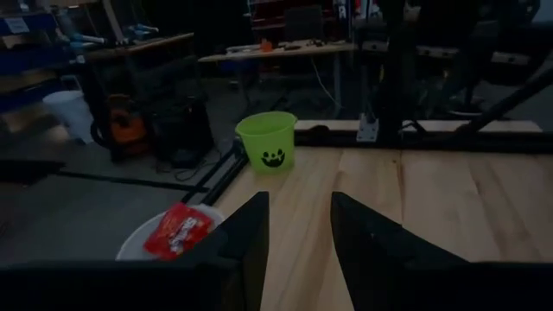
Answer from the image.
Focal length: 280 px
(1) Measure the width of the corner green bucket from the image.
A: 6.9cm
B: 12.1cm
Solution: B
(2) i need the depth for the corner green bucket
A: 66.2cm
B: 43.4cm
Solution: A
